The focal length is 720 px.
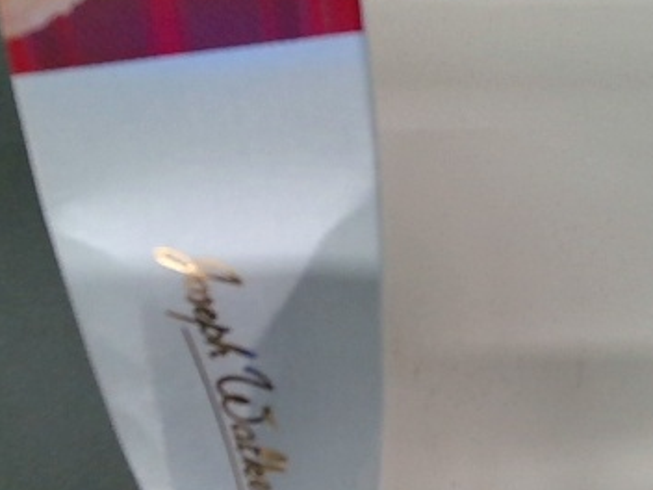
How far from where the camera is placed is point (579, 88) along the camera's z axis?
0.834 feet

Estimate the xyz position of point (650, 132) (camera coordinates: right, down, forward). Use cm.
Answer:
(11.5, -4.0, 25.4)

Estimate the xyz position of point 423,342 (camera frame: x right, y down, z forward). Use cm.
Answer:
(3.3, 3.3, 24.1)

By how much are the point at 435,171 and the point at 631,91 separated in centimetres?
7.7

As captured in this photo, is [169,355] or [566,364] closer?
[169,355]

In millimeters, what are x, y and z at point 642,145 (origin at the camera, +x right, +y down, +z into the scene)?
(112, -35, 253)

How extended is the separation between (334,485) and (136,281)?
3.1 cm

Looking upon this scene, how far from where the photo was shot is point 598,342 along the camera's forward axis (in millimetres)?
243

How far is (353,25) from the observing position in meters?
0.069

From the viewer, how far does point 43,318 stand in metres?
0.239

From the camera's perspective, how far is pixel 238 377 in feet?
0.233

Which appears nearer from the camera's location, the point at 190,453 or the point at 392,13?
the point at 190,453

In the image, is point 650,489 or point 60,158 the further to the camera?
point 650,489

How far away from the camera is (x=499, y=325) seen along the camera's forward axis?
242 millimetres

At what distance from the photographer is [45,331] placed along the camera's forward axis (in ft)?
0.784

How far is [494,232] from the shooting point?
247 mm

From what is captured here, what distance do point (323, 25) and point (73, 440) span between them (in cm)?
20.5

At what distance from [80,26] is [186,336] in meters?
0.030

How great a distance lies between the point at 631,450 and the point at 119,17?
231 mm

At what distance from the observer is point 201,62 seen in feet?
0.219
